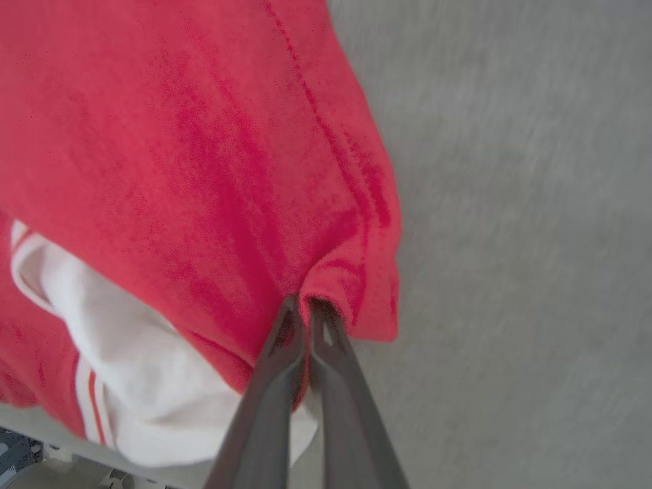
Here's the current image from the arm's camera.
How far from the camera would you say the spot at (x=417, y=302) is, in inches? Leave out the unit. 4.7
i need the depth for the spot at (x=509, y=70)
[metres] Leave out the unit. 0.101
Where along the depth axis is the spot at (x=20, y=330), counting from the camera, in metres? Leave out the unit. 0.125
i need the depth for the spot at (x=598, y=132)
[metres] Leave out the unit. 0.104
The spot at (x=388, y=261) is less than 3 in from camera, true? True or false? false
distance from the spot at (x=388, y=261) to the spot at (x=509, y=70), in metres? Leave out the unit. 0.066
